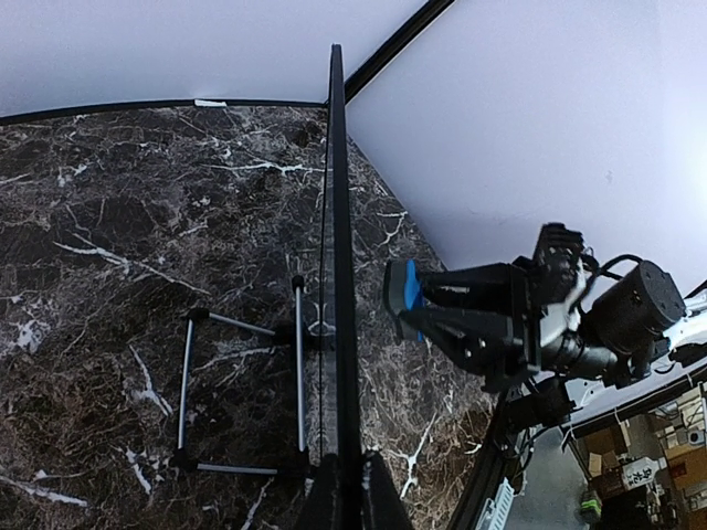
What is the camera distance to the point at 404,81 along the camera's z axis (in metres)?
0.780

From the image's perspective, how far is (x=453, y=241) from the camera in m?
0.841

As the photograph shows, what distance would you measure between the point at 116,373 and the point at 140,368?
0.024 metres

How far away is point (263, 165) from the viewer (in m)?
0.550

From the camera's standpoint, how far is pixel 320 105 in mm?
820

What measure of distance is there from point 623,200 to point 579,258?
2.007ft

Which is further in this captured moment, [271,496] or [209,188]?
[209,188]

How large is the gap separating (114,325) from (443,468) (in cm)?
45.0

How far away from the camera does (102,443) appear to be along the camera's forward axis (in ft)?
0.774

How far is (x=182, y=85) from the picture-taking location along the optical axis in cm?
49.5

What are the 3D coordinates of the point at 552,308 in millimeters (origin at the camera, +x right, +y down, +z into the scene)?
(156, 31, 253)

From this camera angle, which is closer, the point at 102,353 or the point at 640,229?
the point at 102,353

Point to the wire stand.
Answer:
(238, 387)

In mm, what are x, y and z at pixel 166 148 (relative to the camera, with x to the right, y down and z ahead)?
(-226, -151, 432)

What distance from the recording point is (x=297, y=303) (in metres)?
0.447

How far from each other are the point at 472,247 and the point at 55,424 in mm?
809

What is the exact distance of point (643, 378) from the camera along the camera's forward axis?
0.280 m

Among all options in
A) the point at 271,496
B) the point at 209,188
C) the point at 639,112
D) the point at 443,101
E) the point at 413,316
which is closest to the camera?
the point at 413,316
